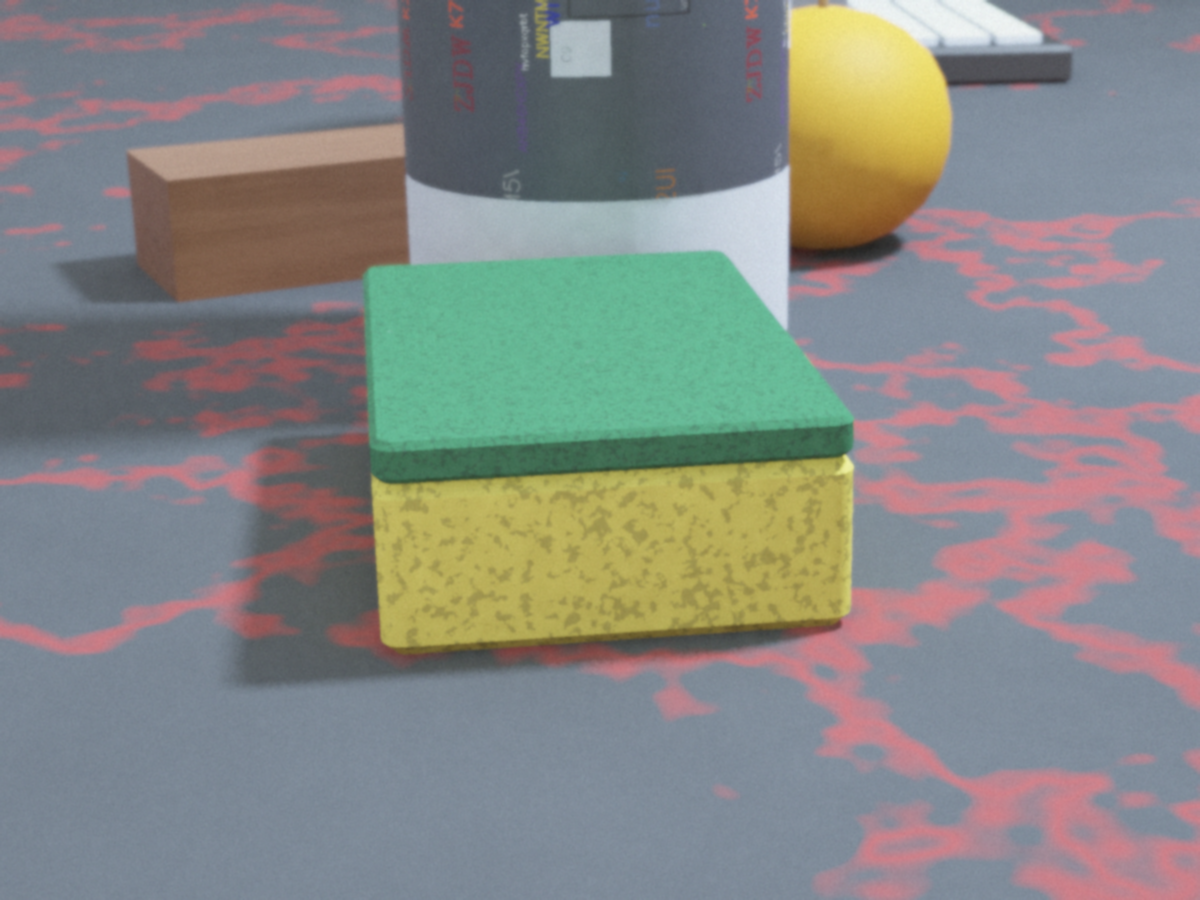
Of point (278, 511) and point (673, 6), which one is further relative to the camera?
point (673, 6)

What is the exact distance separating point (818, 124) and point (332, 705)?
245mm

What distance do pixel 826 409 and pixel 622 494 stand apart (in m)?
0.031

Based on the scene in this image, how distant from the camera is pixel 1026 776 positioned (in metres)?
0.242

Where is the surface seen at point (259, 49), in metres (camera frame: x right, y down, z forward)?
(-0.147, -0.173, 0.872)

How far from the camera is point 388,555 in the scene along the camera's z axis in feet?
0.894

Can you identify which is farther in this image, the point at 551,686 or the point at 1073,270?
the point at 1073,270

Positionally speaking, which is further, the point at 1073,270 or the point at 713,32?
the point at 1073,270

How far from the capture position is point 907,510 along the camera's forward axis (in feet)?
1.076

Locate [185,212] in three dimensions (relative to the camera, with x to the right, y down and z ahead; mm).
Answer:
(-94, -54, 459)

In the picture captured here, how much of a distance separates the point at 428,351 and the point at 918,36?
47.6 centimetres

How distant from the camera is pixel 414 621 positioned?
27.5 centimetres

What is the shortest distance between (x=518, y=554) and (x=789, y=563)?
3.8 cm

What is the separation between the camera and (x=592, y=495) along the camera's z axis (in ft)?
0.894

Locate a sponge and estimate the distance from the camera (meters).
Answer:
[598, 455], 0.271 meters

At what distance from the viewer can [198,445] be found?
36.7 cm

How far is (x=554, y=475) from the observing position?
0.273 metres

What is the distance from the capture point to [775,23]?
0.377 metres
